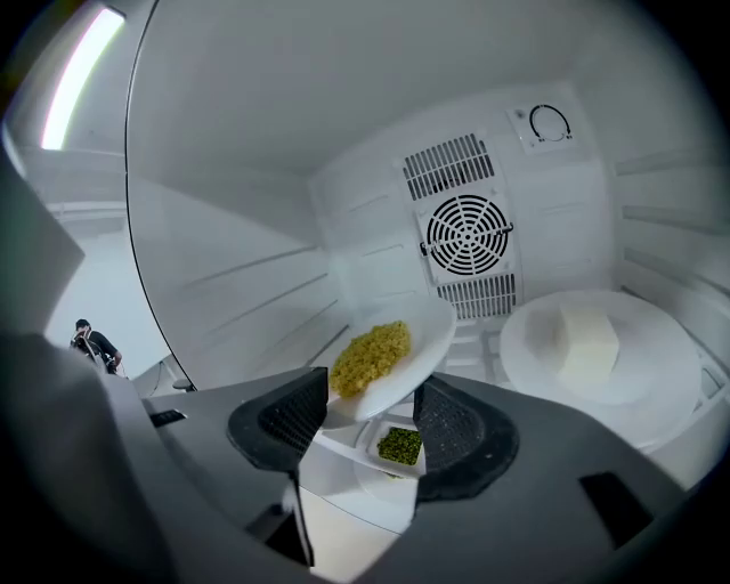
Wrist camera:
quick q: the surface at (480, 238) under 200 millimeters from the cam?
yes
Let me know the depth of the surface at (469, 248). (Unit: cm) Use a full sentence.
Relative to the camera, the surface at (469, 248) sits at a depth of 15.1 centimeters.
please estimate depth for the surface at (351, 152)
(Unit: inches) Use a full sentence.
Looking through the camera, the surface at (351, 152) is about 6.6 inches away.
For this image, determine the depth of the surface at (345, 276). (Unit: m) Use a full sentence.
Looking through the camera, the surface at (345, 276) is about 0.238 meters away.
